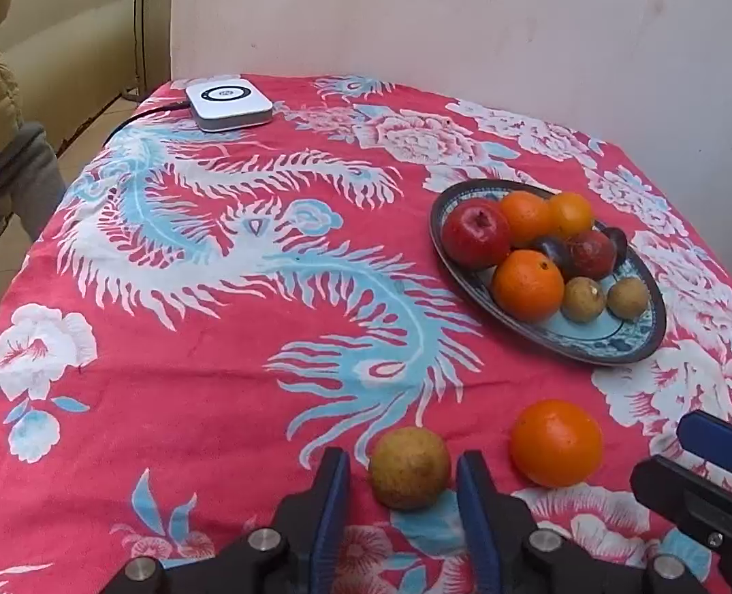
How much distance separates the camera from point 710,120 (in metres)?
0.425

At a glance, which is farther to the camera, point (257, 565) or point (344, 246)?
point (344, 246)

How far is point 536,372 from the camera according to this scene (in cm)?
16.8

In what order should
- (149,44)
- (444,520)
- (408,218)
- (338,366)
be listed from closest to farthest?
1. (444,520)
2. (338,366)
3. (408,218)
4. (149,44)

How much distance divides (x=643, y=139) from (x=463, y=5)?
0.315m

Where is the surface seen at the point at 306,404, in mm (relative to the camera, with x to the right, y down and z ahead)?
(-22, 38, 143)

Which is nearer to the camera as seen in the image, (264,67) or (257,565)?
(257,565)

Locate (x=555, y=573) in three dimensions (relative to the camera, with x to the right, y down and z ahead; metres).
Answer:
(0.035, 0.050, 0.058)

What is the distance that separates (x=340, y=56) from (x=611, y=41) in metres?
0.316

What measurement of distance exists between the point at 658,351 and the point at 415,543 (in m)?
0.184

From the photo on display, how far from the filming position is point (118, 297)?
166 millimetres

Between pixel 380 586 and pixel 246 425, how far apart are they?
0.069 metres

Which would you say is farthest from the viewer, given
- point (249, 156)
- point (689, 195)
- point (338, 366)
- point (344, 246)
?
point (689, 195)

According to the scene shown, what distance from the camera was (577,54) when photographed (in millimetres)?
383

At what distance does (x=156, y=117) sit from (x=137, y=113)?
3.3cm

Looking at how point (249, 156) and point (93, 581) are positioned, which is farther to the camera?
point (249, 156)

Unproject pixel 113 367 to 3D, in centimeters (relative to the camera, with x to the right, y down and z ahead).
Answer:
(-10.0, 2.4, 14.2)

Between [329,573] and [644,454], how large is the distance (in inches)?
5.91

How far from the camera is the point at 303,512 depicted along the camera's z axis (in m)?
0.084

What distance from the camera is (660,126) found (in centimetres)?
44.4

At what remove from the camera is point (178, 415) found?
0.132m

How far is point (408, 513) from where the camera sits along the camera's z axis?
119 mm

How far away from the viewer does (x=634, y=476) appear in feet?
0.354
